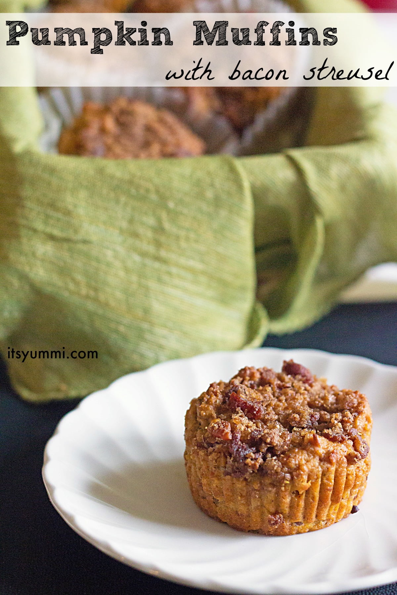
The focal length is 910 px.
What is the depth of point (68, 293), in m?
0.455
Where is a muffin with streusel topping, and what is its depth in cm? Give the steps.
Position in the image: (277, 451)
Endpoints: (186, 451), (368, 451)
Apparent span = 368 − 186 = 182 px
Actual span ≈ 7.0 cm
Depth = focal length × actual span ÷ apparent span = 910 × 7.0 ÷ 182 = 35.0 cm
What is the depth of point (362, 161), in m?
0.501
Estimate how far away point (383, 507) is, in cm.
35.6
